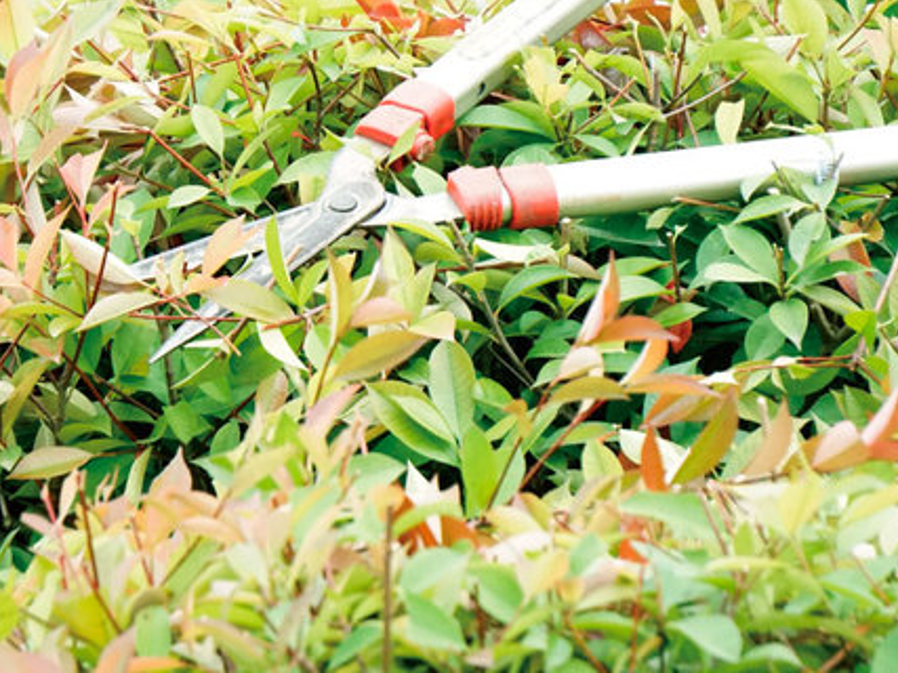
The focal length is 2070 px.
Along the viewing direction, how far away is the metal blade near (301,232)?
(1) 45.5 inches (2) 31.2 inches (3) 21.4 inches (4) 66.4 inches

1

